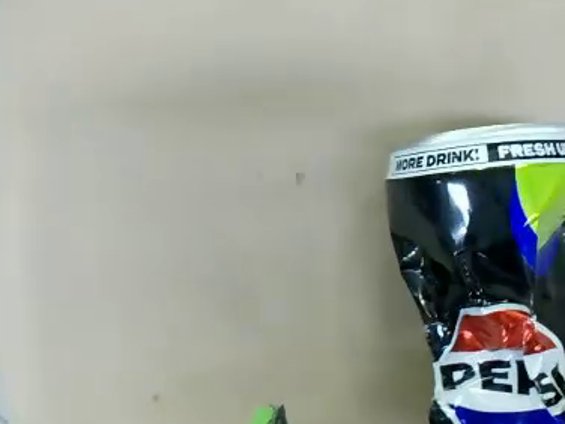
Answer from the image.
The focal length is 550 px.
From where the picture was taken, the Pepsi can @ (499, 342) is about 12.6 cm away.
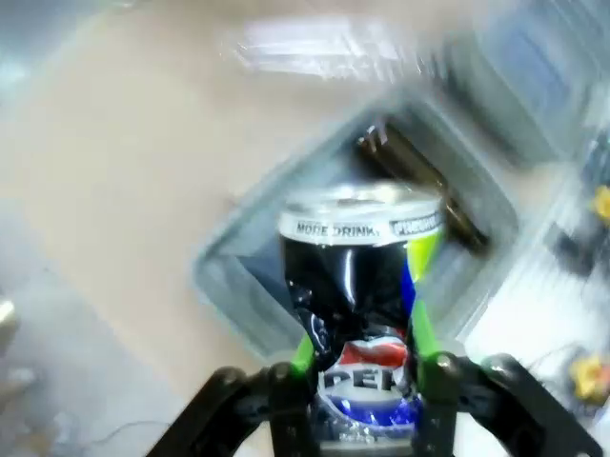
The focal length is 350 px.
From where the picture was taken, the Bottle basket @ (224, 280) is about 31.1 cm away.
